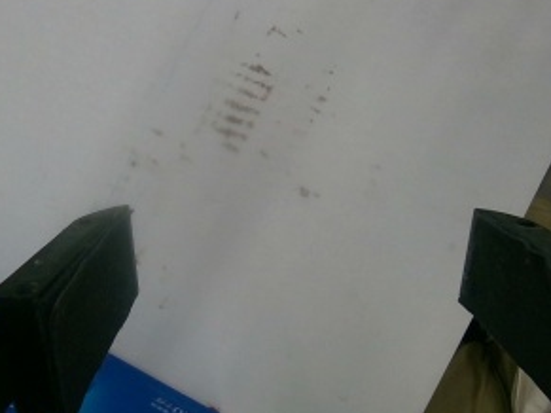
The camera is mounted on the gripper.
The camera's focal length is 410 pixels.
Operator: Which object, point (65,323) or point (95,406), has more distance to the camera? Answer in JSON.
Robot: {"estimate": "point (95,406)"}
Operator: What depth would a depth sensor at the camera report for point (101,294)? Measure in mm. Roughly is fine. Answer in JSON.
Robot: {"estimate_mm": 81}
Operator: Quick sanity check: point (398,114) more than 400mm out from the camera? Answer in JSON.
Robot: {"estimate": false}
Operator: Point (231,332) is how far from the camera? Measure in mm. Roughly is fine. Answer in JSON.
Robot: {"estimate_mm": 325}
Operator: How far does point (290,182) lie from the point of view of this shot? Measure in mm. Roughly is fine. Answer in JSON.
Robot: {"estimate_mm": 326}
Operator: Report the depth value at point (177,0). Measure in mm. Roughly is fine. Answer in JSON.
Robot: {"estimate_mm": 325}
